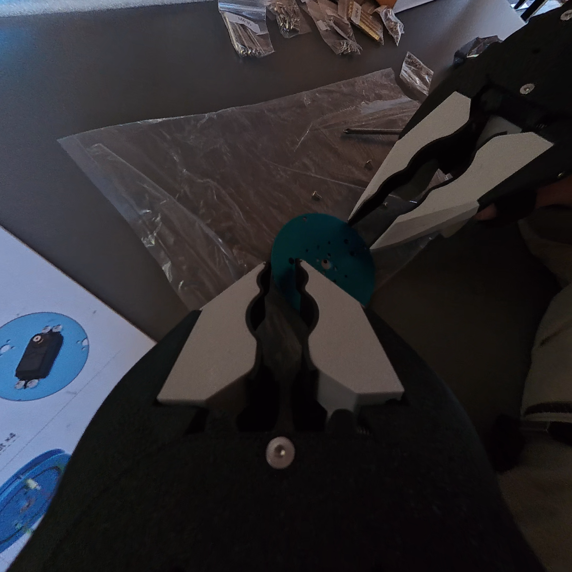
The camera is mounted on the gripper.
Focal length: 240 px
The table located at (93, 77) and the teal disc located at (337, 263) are 202 mm apart.
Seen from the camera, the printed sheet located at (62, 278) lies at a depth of 123 mm.
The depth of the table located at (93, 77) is 156 mm.
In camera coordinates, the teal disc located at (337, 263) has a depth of 173 mm.
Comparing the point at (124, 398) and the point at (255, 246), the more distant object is the point at (255, 246).
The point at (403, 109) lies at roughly 251 mm from the camera.
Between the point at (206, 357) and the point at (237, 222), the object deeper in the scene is the point at (237, 222).
